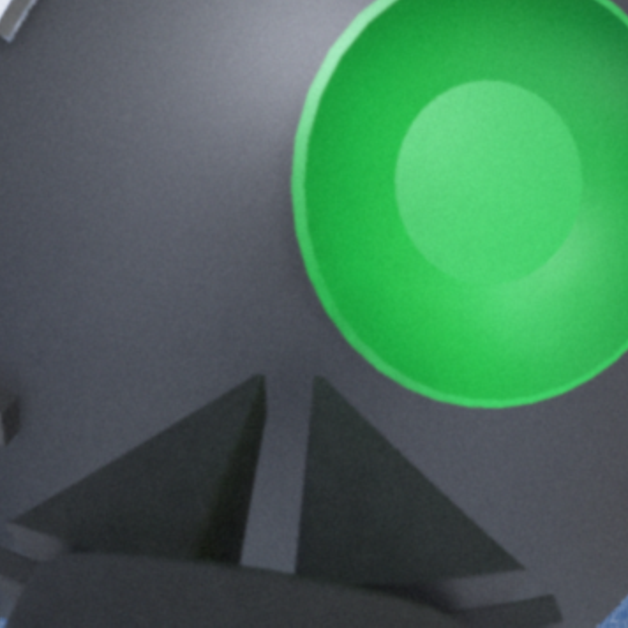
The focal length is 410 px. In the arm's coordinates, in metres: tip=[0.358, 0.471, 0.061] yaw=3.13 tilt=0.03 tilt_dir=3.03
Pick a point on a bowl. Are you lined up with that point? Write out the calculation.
Bowl: at (493, 189)
Going straight down, the gripper lands at: (298, 320)
Error right in the image ≈ 0.067 m
Error up in the image ≈ 0.054 m
Image right, in the arm's axes = (cos(yaw), sin(yaw)) = (cos(3.13), sin(3.13)) = (-1.000, 0.012)
Image up, in the arm's axes = (-sin(yaw), cos(yaw)) = (-0.012, -1.000)
Move = error right × image right + error up × image up = 0.067 × (-1.000, 0.012) + 0.054 × (-0.012, -1.000) = (-0.068, -0.053) m
New position = tip + move = (0.358, 0.471) + (-0.068, -0.053) = (0.290, 0.418) m
Distance to move = √((-0.068)² + (-0.053)²) = 0.086 m
Lined up (within 0.02 m)? 0.086 ≥ 0.02, so no
